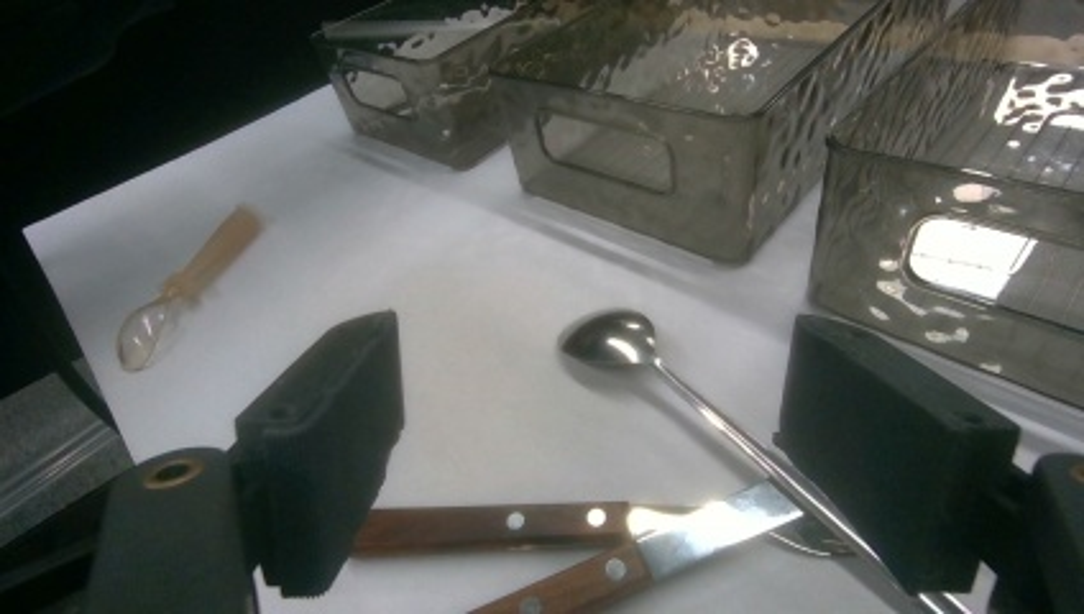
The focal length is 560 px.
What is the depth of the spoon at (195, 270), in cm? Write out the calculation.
Actual size ≈ 12.4 cm
Edges: (121, 362), (247, 207)
Size in the image = √((247 − 121)² + (362 − 207)²) = 200 px
Depth = focal length × actual size ÷ size in the image = 560 × 12.4 ÷ 200 = 34.7 cm
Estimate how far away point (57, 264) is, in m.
0.40
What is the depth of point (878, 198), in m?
0.18
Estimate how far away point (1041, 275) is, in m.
0.22
